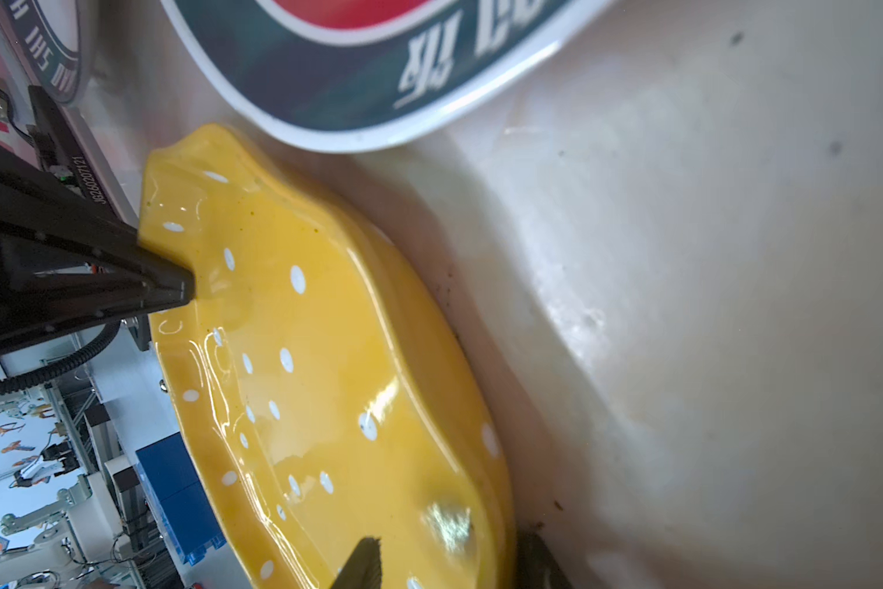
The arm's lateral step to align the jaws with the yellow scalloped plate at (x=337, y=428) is 0.034m left.
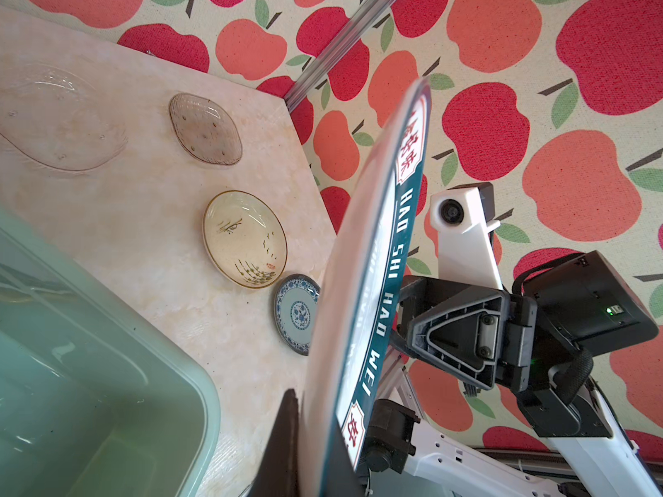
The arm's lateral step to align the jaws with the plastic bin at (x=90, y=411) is 0.233m left.
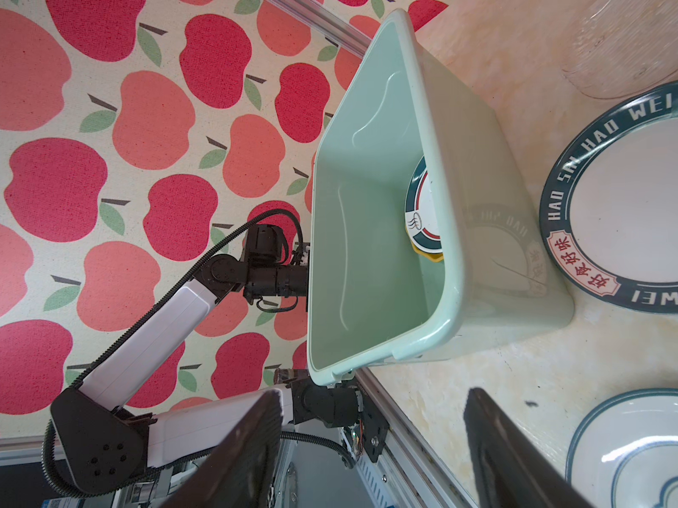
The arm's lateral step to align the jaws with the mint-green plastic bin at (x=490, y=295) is 0.082m right.
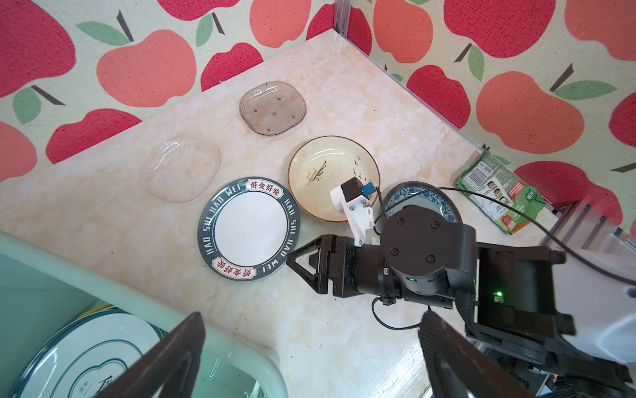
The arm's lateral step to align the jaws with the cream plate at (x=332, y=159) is 0.047m right.
